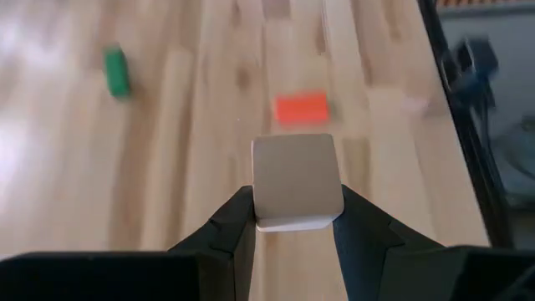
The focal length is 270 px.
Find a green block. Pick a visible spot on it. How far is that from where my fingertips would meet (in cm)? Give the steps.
Where the fingertips would meet: pixel (294, 200), depth ≈ 11.0 cm
Green block: pixel (114, 54), depth ≈ 36.7 cm
Forward = object depth − fingertip depth = 36.7 − 11.0 = 25.7 cm
Right of the fingertips ≈ -22.2 cm
Down from the fingertips ≈ -15.3 cm
Total distance = √(forward² + right² + down²) = √(25.7² + (-22.2)² + (-15.3)²) = 37.2 cm
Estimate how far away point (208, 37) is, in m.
0.389
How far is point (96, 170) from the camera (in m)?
0.325
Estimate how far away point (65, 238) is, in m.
0.297
